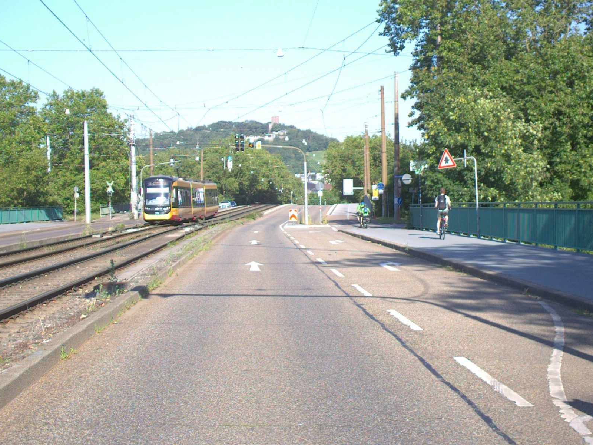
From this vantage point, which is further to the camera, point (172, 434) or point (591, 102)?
point (591, 102)

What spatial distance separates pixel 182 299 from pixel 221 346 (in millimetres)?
6798

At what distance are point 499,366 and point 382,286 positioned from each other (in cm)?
1193

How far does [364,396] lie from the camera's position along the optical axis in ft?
33.8

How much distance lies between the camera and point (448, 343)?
14.4m

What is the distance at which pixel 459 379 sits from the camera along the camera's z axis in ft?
37.3

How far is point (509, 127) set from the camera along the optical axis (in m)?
59.9

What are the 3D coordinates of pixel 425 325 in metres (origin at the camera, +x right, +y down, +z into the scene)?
(1.68, 1.32, 16.54)

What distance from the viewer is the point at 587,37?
226 ft

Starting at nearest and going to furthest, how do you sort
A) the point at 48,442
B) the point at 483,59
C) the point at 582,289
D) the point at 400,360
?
the point at 48,442, the point at 400,360, the point at 582,289, the point at 483,59

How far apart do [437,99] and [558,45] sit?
6.99 meters

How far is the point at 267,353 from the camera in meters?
13.1

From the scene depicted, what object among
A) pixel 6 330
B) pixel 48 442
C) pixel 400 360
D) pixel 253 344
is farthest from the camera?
pixel 6 330

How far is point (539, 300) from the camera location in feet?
68.5

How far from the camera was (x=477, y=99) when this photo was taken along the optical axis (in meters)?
60.5

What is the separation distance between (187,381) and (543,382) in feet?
10.2

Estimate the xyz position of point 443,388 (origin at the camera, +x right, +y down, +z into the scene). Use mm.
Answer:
(1234, 1388, 10724)

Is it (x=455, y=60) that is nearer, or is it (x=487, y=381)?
(x=487, y=381)

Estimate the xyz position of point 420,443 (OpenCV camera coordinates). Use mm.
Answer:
(798, 1421, 8233)

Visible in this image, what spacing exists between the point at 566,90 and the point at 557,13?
580 centimetres

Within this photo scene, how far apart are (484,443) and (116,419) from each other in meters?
2.60

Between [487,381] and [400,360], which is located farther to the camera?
[400,360]

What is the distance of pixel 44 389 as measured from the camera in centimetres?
1039
